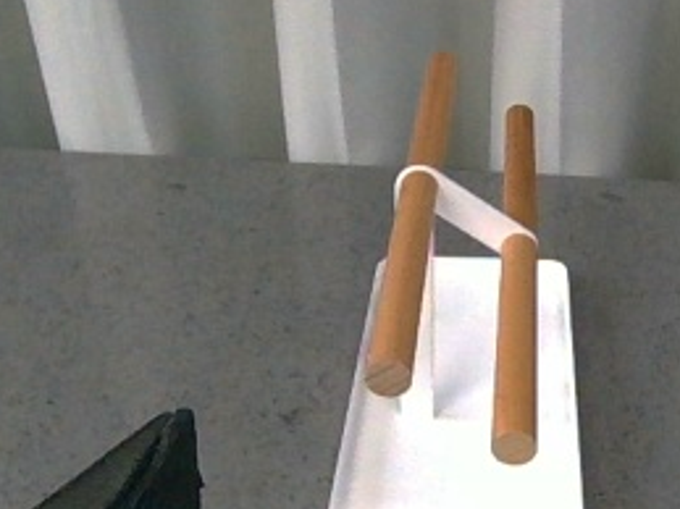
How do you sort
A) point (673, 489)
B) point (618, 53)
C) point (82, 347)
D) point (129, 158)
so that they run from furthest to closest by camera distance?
point (129, 158) → point (618, 53) → point (82, 347) → point (673, 489)

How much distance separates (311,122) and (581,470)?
13.62 inches

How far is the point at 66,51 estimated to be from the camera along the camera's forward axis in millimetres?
723

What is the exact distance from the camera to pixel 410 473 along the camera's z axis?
47.4cm

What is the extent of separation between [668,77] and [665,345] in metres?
0.221

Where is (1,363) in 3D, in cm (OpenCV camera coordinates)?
(-16.9, 5.5, 56.9)

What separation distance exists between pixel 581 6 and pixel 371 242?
195 mm

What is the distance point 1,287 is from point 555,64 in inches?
13.89

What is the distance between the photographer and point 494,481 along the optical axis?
1.530 feet

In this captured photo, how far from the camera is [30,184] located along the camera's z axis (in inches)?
28.78

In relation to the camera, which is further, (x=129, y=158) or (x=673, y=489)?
(x=129, y=158)

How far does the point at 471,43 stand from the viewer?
2.267ft

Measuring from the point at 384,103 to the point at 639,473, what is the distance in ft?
1.115

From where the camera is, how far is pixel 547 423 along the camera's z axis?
19.42 inches

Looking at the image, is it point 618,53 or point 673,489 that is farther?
point 618,53

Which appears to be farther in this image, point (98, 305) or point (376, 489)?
point (98, 305)

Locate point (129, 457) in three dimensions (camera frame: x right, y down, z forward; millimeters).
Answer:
(-17, 17, 93)

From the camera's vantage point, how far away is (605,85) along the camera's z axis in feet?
2.194

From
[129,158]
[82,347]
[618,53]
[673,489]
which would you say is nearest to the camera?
[673,489]

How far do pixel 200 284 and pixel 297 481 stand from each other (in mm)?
173

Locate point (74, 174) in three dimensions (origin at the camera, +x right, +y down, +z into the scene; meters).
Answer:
(-0.174, -0.054, 0.743)

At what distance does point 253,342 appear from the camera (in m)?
0.568

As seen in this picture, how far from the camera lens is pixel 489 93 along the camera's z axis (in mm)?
703
